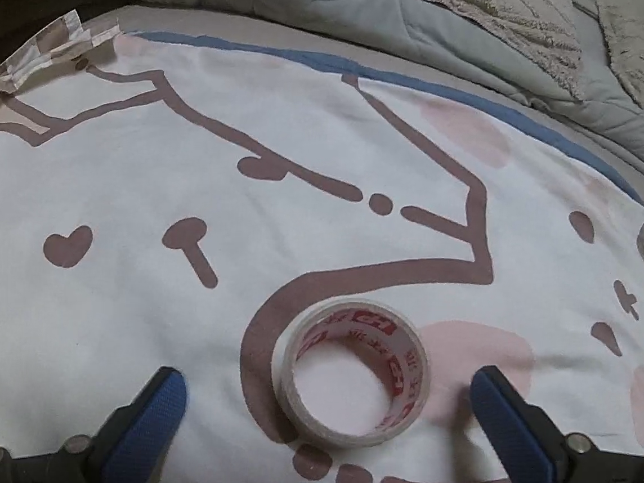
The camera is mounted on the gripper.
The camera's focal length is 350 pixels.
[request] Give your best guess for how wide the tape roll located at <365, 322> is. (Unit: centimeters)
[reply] Maybe 4.3 cm.
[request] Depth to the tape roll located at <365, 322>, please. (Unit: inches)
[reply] Around 4.4 in.
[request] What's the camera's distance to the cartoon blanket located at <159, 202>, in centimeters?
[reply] About 14.5 cm from the camera.
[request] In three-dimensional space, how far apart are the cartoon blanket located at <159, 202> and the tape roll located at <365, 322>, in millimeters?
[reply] That's roughly 108 mm.
